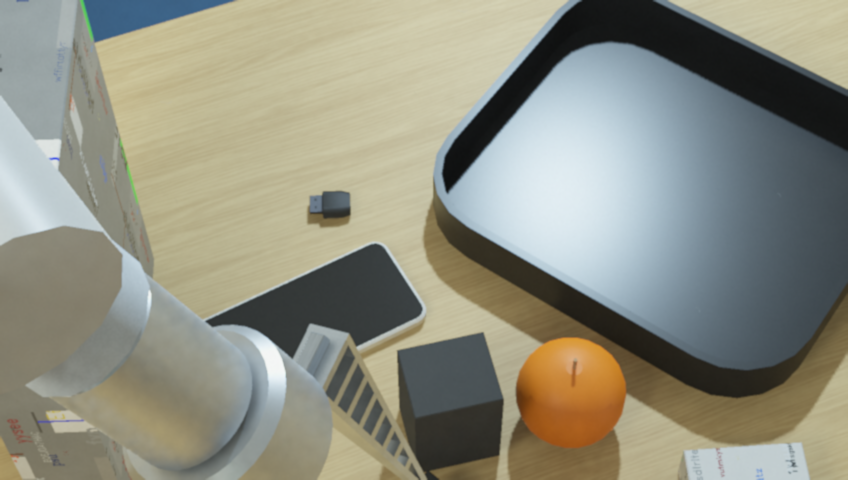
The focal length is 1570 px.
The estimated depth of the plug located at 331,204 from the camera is 108 centimeters.
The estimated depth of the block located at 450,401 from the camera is 92 centimeters.
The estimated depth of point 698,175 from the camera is 110 centimeters.
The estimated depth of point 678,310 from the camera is 104 centimeters.
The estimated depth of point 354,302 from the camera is 104 centimeters.
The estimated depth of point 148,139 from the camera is 113 centimeters.
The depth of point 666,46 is 117 centimeters.
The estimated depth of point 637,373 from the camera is 102 centimeters.
